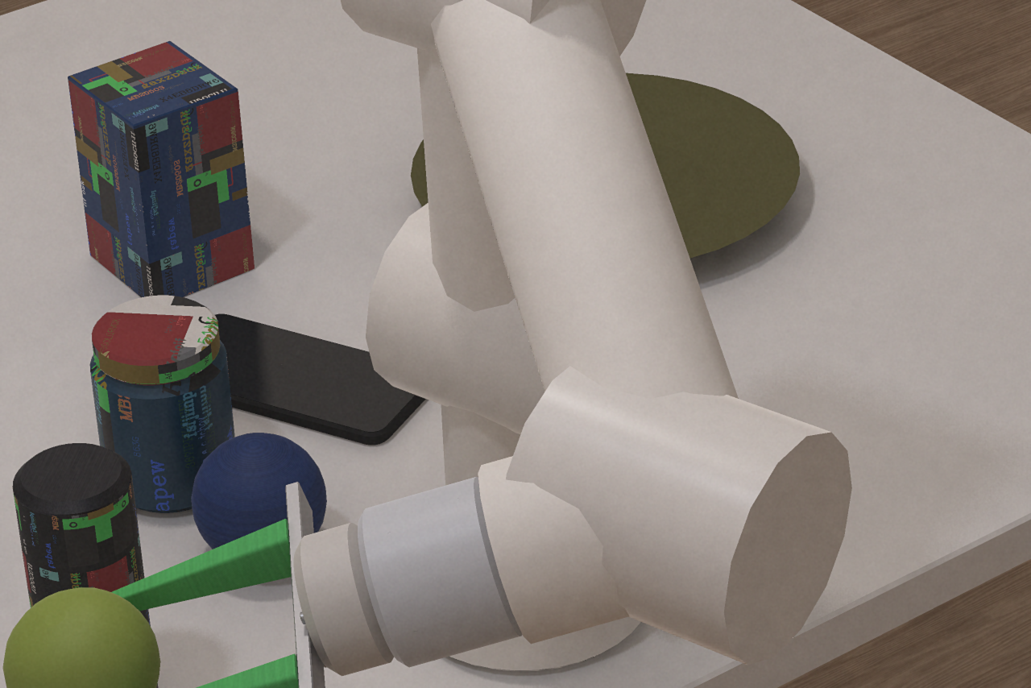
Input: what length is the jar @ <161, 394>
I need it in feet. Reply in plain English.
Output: The length of the jar @ <161, 394> is about 0.4 feet.
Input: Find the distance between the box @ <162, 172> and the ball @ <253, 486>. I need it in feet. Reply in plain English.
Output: The straight-line distance between the box @ <162, 172> and the ball @ <253, 486> is 0.9 feet.
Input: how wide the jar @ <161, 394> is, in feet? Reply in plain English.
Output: To grasp the jar @ <161, 394>, the gripper must open about 0.2 feet.
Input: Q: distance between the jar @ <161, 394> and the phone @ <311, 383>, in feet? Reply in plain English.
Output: The actual distance between the jar @ <161, 394> and the phone @ <311, 383> is close to 0.5 feet.
